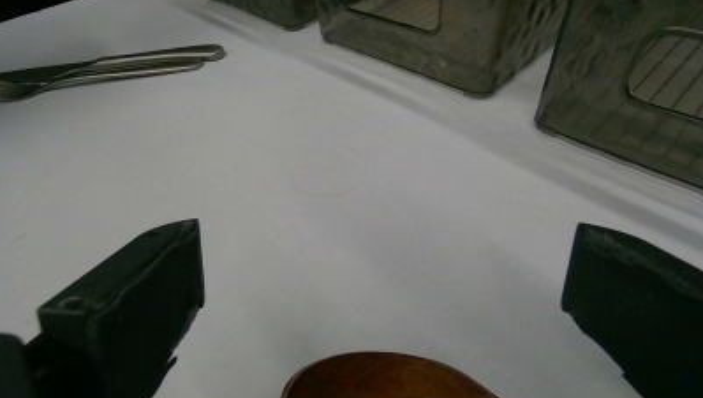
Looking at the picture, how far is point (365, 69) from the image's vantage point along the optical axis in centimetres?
26.5

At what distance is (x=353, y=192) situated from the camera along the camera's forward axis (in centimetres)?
18.8

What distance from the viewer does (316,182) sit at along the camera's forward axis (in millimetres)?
196

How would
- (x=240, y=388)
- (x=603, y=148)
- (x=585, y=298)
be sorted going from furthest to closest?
(x=603, y=148) > (x=240, y=388) > (x=585, y=298)

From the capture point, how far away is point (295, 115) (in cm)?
23.9

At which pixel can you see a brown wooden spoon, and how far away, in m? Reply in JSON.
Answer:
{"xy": [393, 390], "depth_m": 0.108}

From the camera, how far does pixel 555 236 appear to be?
6.20 inches

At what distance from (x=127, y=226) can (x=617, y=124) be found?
0.788ft

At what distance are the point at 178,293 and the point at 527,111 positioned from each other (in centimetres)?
20.4

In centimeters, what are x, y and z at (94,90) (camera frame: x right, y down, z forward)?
(-20.2, -8.5, 29.6)

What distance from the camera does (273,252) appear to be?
6.65 inches

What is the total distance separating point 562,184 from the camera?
17.6cm

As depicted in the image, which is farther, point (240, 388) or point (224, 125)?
point (224, 125)

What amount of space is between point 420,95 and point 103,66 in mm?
259

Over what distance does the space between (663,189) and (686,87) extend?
0.085m

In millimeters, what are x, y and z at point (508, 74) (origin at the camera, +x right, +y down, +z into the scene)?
(94, -75, 232)

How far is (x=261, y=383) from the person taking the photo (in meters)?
0.131

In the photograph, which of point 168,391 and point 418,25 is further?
point 418,25
